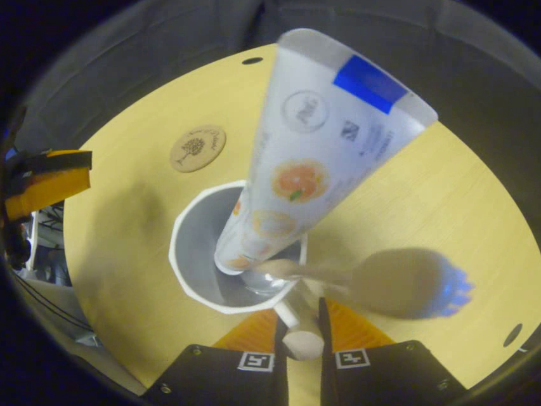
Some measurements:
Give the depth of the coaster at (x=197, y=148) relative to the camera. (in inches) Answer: Approximately 13.2 inches.
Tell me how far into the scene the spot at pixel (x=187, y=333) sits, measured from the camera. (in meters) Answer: About 0.189 meters from the camera.
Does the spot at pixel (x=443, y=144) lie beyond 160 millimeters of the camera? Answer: Yes
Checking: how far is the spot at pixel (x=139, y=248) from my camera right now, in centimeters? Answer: About 26.8 centimeters from the camera.
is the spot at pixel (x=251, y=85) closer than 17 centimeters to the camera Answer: No
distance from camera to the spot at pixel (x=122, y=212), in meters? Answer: Maybe 0.317 meters.
